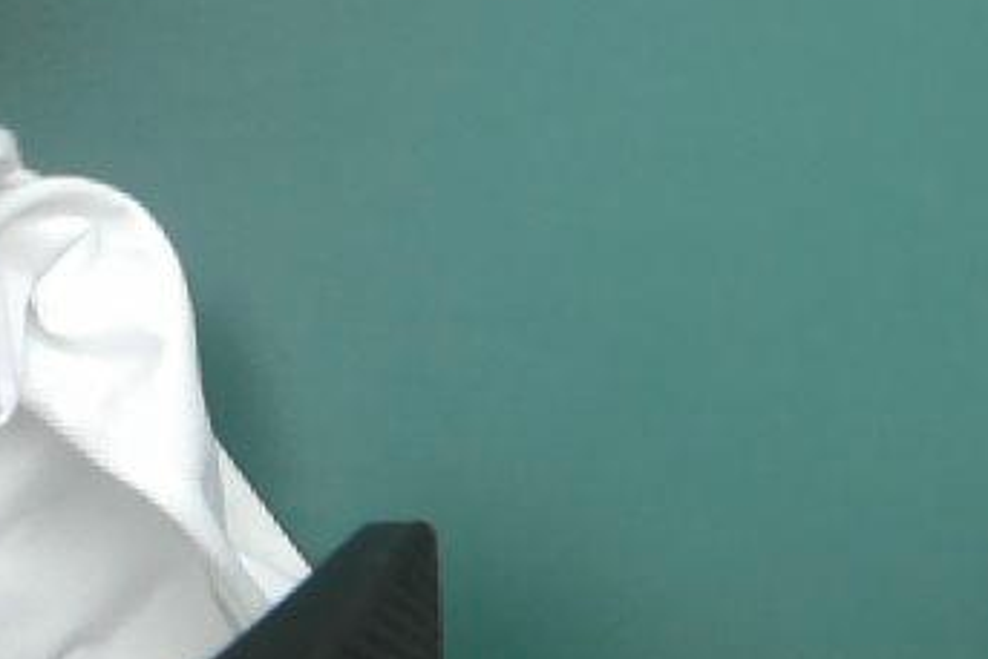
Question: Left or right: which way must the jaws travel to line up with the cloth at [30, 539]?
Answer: Left.

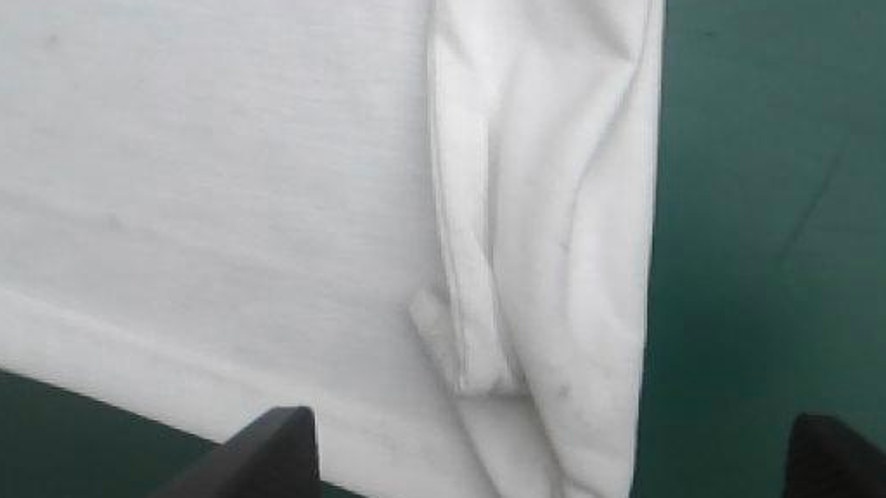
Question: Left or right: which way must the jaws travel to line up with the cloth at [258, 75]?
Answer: Left.

